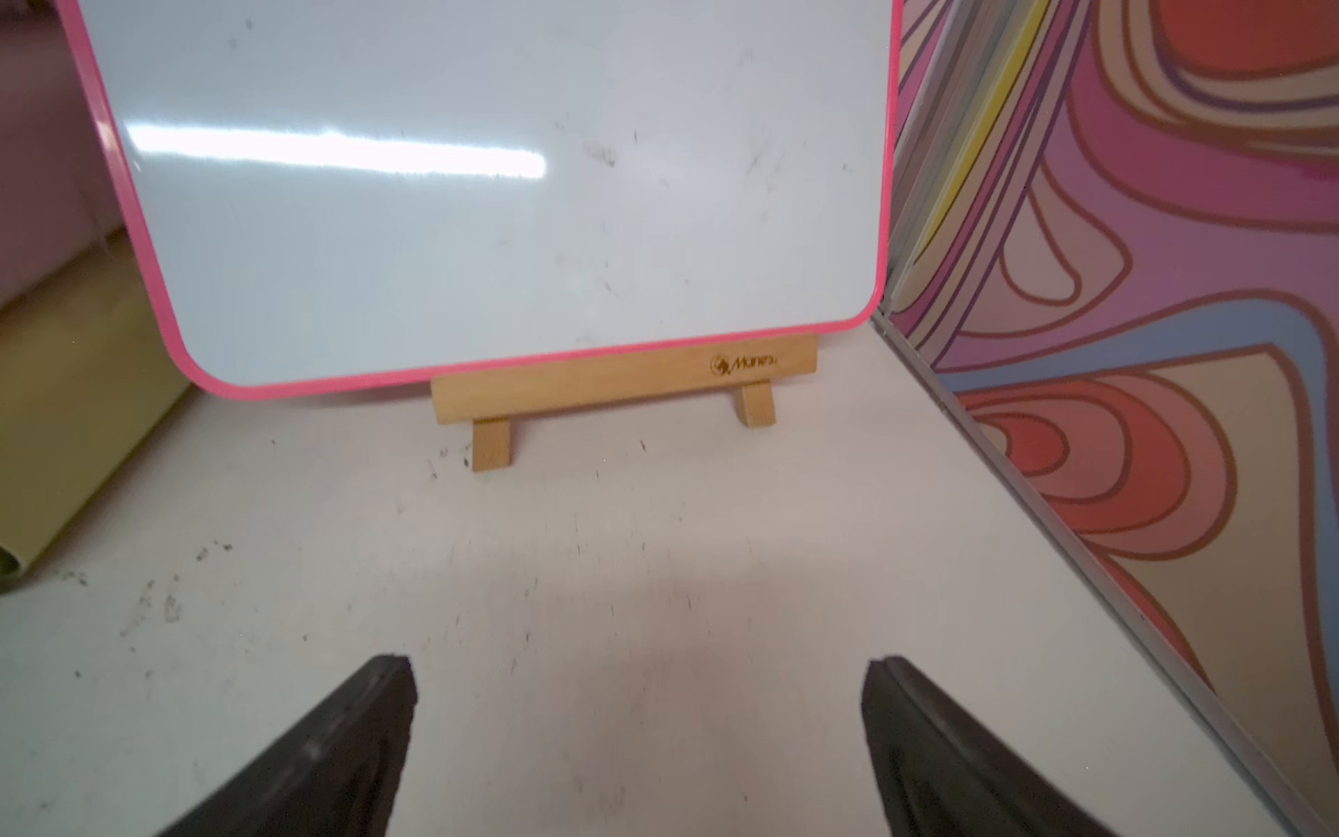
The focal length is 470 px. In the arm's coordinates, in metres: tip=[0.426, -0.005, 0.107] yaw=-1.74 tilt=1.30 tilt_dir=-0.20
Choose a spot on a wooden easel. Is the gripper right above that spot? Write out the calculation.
Wooden easel: at (622, 381)
Spot straight below the gripper: (621, 802)
Error right in the picture ≈ -0.009 m
Error up in the picture ≈ 0.144 m
Picture right, in the arm's axes = (cos(yaw), sin(yaw)) = (cos(-1.74), sin(-1.74)) = (-0.168, -0.986)
Picture up, in the arm's axes = (-sin(yaw), cos(yaw)) = (0.986, -0.168)
Move = error right * picture right + error up * picture up = -0.009 * (-0.168, -0.986) + 0.144 * (0.986, -0.168) = (0.143, -0.015) m
Goal = tip + move = (0.426, -0.005) + (0.143, -0.015) = (0.569, -0.020) m
Distance to move = sqrt(0.143^2 + (-0.015)^2) = 0.144 m
Lined up (within 0.02 m)? 0.144 >= 0.02, so no
